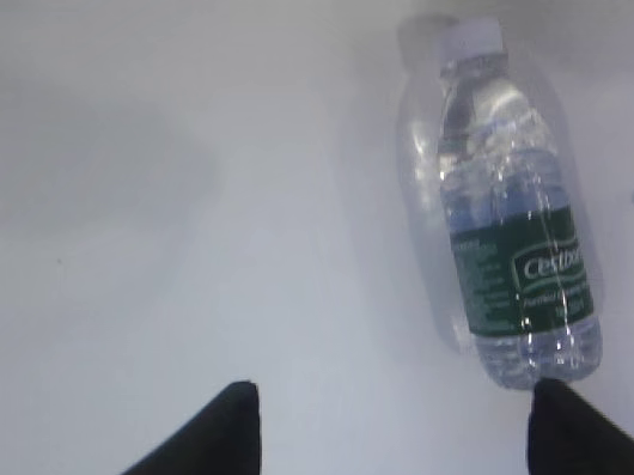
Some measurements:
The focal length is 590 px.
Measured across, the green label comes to 57 mm.
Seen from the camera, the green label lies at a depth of 263 mm.
